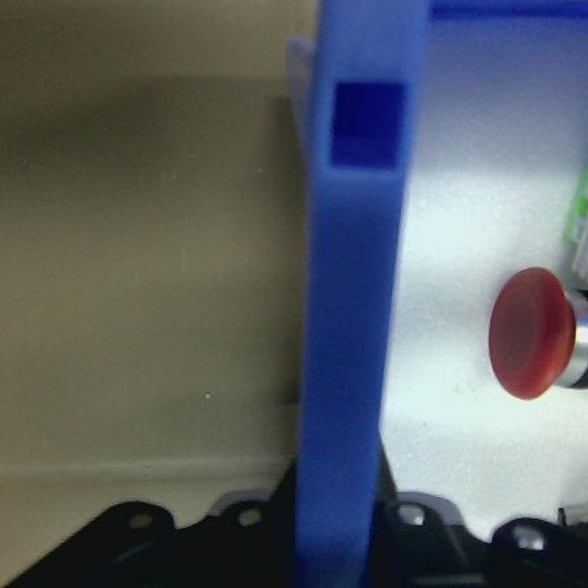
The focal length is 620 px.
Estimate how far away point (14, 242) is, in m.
0.26
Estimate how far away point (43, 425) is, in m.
0.28
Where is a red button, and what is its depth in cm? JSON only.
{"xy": [532, 333], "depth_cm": 17.8}
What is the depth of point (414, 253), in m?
0.20
